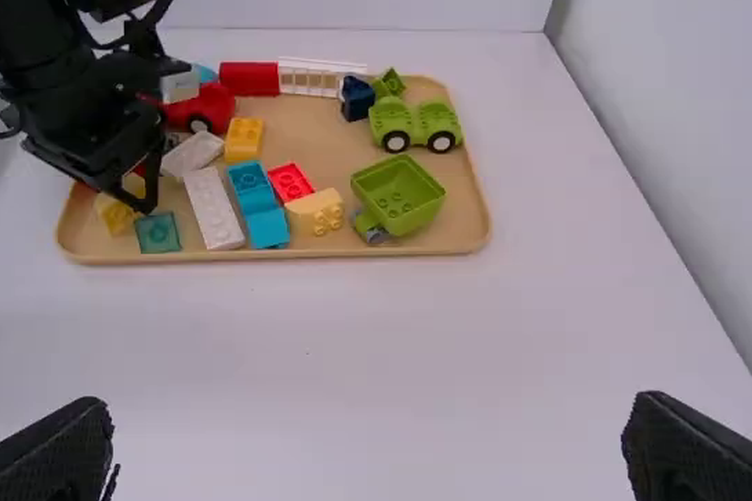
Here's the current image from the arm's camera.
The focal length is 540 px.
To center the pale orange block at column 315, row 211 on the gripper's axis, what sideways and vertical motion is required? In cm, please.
Aligning the claw with the pale orange block at column 315, row 211 in the tool frame takes 4.8 cm left and 11.6 cm down.
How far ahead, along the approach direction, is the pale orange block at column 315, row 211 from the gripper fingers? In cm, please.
34.8 cm more.
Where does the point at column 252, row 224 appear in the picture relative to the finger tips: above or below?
In the picture, the point at column 252, row 224 is above the finger tips.
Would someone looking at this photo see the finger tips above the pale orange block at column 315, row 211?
No.
